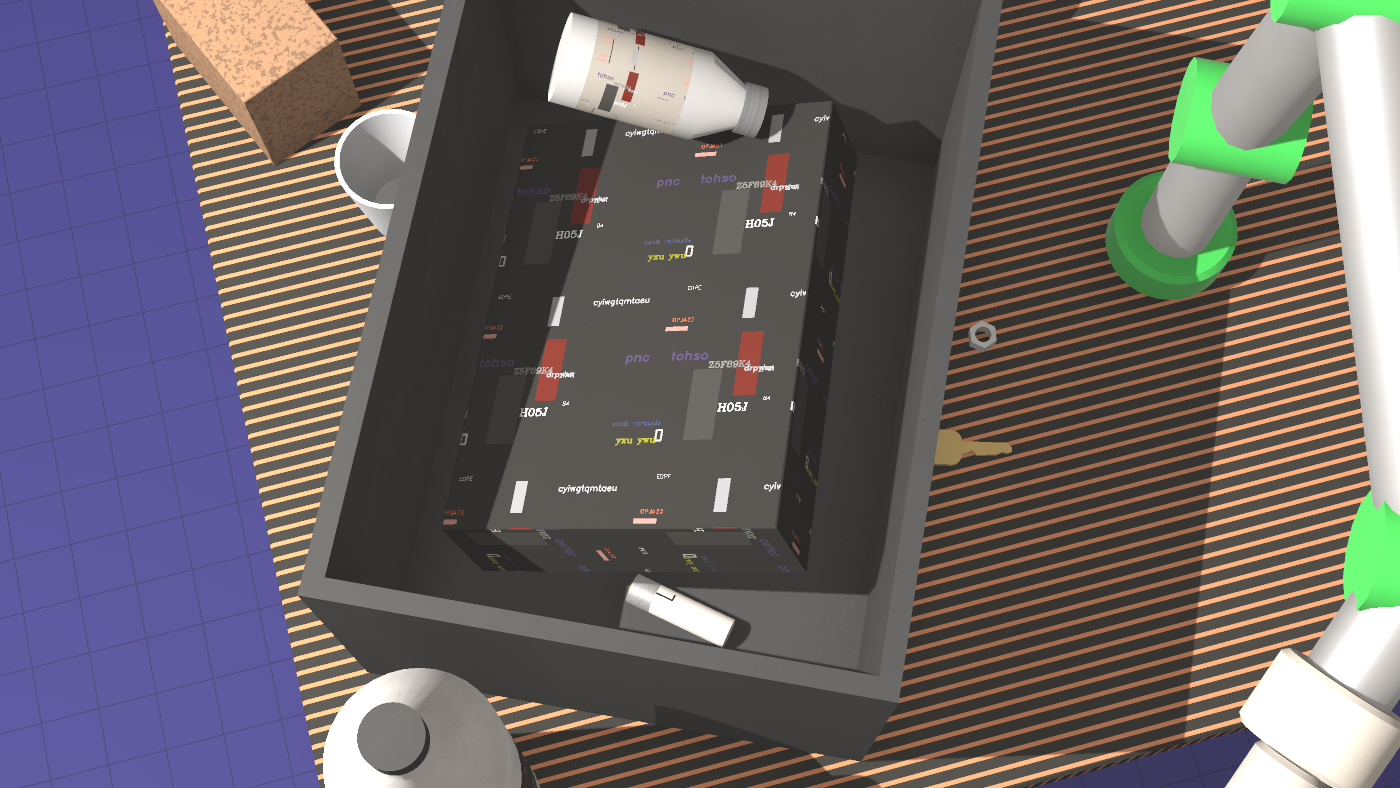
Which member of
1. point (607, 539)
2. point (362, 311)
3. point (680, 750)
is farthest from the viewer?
point (362, 311)

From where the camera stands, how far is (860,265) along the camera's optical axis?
125.4cm

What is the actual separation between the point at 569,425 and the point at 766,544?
0.442 ft

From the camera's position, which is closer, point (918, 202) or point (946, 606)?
point (946, 606)

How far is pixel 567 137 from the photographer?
1.194 m

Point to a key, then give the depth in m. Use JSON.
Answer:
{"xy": [958, 448], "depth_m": 1.216}

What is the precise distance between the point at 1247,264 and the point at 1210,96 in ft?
0.739

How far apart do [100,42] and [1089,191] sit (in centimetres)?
137.9

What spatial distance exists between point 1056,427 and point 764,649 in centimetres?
23.2

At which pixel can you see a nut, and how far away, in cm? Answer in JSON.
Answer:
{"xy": [985, 329], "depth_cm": 123.9}

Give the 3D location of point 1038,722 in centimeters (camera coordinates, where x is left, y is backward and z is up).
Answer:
(-20.2, -116.7, -19.6)

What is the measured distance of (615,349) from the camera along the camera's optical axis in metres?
1.106

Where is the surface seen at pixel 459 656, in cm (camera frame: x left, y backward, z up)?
(13.0, -105.6, -14.2)

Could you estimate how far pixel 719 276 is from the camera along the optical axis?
1.107m

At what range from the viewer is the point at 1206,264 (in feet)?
4.004

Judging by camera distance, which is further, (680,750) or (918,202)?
(918,202)

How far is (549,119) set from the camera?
1.285 metres

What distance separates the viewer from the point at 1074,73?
130.0 cm

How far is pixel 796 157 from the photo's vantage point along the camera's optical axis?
113.1 cm
